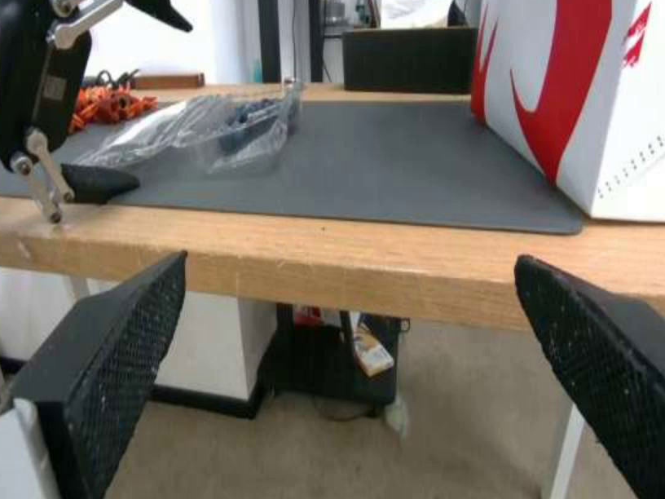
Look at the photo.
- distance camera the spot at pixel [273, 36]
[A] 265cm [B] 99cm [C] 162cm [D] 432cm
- [B]
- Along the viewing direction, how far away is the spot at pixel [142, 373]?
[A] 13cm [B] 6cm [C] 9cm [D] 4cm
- [C]
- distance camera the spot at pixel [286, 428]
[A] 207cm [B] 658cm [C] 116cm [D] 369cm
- [C]
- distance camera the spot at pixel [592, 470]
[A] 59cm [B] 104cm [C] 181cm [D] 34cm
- [B]
